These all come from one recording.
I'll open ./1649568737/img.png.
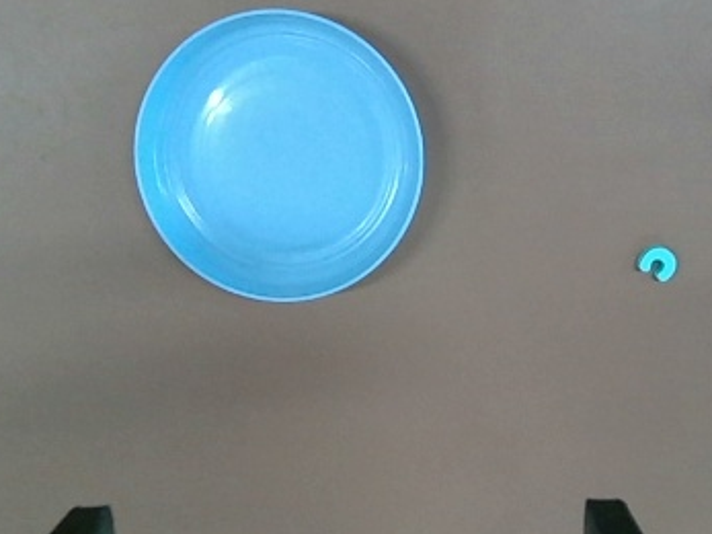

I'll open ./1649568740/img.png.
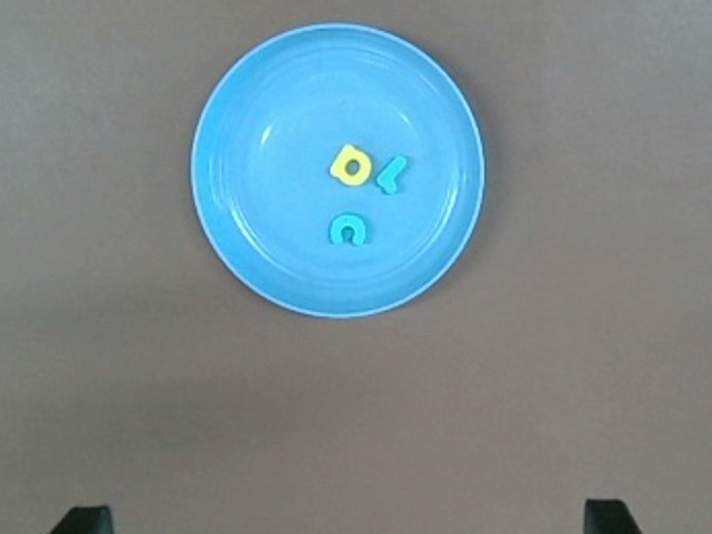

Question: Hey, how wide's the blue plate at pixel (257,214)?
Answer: I'd put it at 19.8 cm.

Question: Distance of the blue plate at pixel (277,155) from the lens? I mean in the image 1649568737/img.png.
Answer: That's 55.6 cm.

